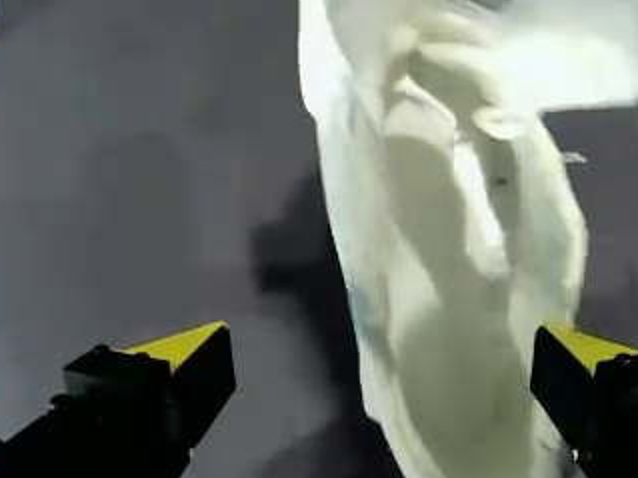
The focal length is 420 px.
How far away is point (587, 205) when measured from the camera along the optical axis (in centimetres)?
20.0

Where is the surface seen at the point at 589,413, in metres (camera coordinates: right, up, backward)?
(0.052, -0.038, -0.068)

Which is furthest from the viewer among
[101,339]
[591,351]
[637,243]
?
[101,339]

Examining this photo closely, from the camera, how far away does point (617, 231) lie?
198mm

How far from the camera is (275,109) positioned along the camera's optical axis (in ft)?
0.73

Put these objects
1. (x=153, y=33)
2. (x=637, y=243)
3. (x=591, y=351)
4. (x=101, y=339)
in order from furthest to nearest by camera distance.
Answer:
(x=101, y=339), (x=153, y=33), (x=637, y=243), (x=591, y=351)

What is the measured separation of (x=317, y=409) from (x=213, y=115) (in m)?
0.18

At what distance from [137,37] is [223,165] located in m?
0.11

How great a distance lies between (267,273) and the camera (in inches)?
9.02

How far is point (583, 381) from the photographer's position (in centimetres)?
7.3

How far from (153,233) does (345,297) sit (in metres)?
0.12

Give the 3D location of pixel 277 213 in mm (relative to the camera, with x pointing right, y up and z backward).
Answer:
(-23, 14, -226)

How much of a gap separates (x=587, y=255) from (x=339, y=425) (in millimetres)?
171

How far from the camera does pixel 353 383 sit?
8.95 inches

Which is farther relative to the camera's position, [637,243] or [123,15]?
[123,15]

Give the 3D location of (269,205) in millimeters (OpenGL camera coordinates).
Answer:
(-27, 18, -226)

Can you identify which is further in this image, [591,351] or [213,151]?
[213,151]

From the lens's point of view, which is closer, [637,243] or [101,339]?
[637,243]

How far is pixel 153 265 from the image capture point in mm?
240

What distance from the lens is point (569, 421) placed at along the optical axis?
0.251ft

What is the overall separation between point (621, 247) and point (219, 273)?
0.23 metres

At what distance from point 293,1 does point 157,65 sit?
0.09 metres

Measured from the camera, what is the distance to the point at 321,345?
0.748 feet
